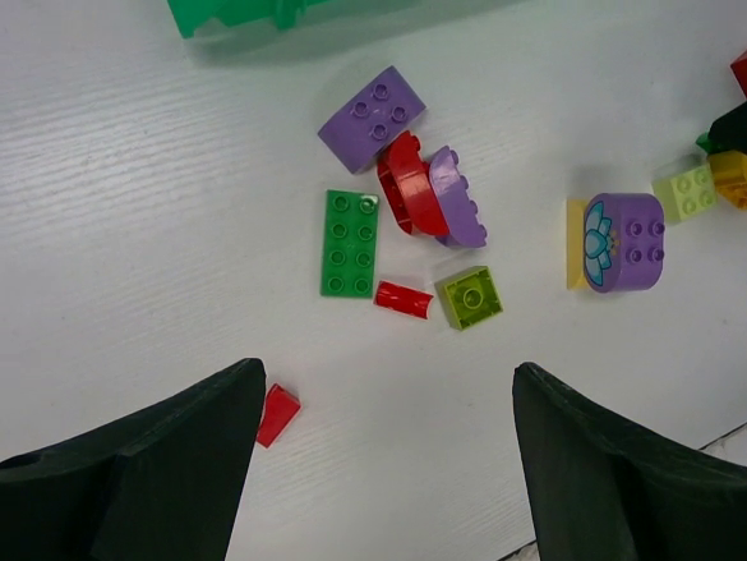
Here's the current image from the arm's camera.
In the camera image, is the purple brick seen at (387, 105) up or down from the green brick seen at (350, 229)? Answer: Up.
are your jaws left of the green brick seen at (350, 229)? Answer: Nope.
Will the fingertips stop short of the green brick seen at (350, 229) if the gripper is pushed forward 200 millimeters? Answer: Nope.
